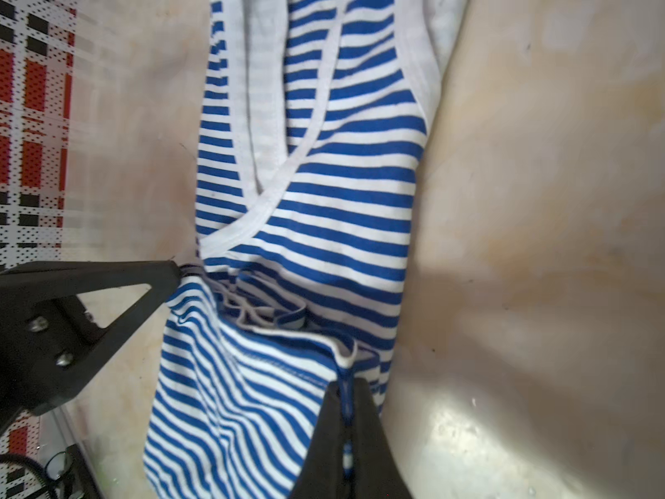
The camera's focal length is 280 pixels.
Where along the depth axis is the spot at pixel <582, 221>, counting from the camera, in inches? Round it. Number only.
3
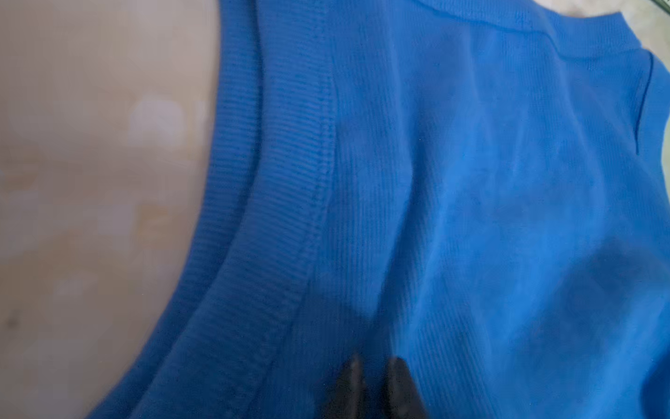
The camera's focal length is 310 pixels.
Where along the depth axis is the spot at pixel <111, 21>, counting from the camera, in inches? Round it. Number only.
4
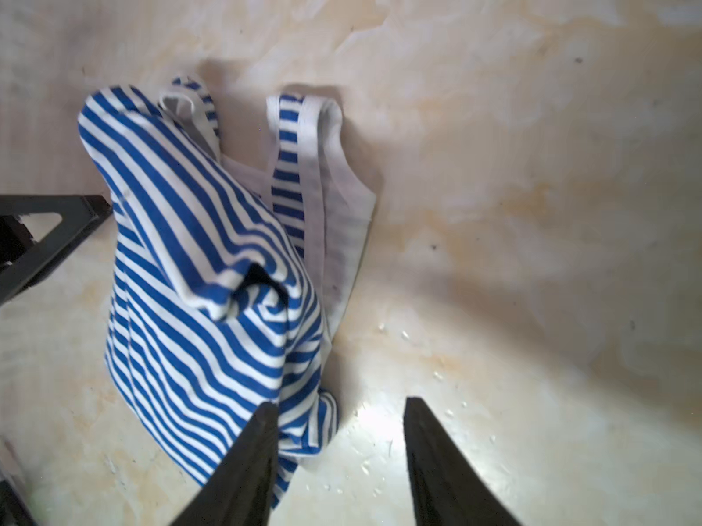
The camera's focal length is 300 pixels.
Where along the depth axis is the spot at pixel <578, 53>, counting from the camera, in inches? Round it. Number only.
4
